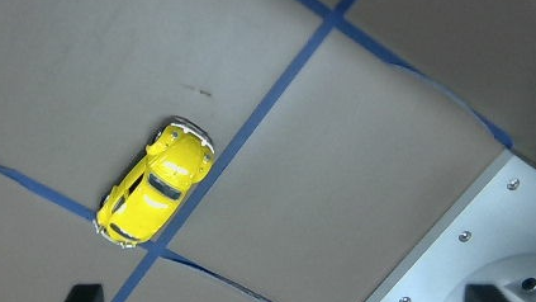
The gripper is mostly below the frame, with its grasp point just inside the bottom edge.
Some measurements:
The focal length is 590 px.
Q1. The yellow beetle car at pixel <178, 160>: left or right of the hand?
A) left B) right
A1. A

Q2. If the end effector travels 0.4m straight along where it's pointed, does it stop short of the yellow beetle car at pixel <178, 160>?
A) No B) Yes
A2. A

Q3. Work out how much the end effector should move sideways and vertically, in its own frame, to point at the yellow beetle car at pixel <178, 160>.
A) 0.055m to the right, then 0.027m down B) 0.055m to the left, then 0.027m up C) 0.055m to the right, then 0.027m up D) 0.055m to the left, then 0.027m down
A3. D

